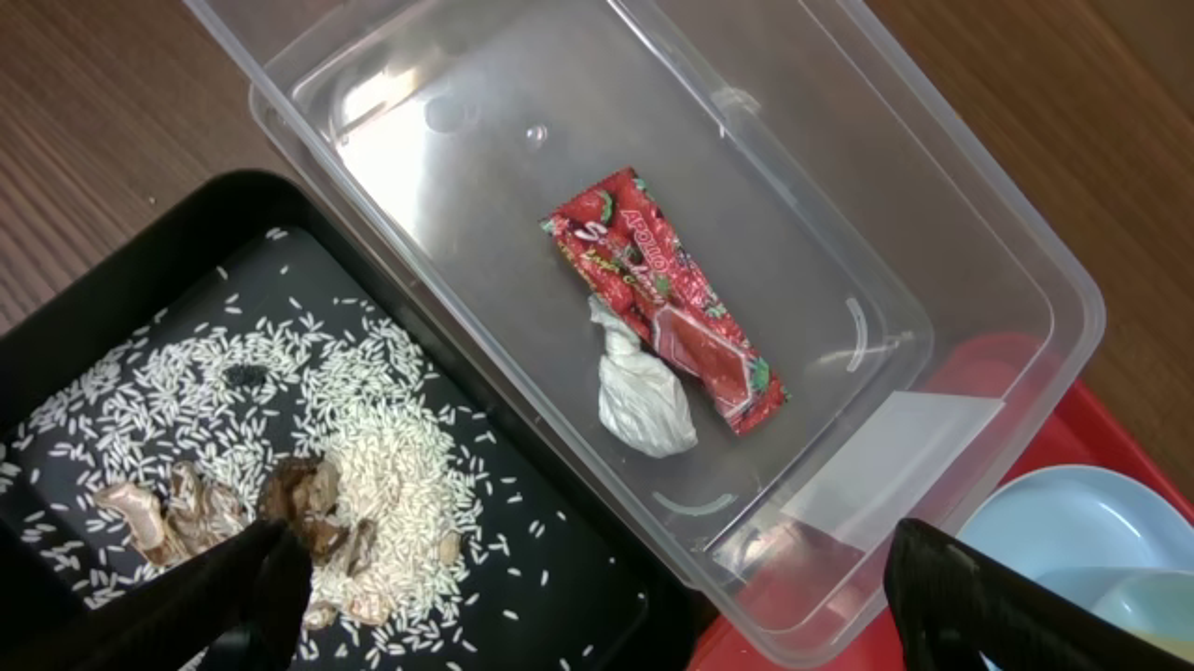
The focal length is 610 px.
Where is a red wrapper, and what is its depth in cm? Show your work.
Pixel: (610, 230)
Edge pixels: (583, 192), (760, 420)
Size in pixels = sqrt((760 - 583)^2 + (420 - 192)^2) = 289 px
Real size ≈ 13.4 cm
Depth = focal length * real size / size in pixels = 610 * 13.4 / 289 = 28.3 cm
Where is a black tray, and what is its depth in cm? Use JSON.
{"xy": [610, 604], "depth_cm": 27.7}
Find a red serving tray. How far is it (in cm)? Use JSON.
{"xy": [1084, 437], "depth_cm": 32.7}
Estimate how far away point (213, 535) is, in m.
0.25
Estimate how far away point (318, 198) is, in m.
0.27
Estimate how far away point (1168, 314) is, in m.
0.36
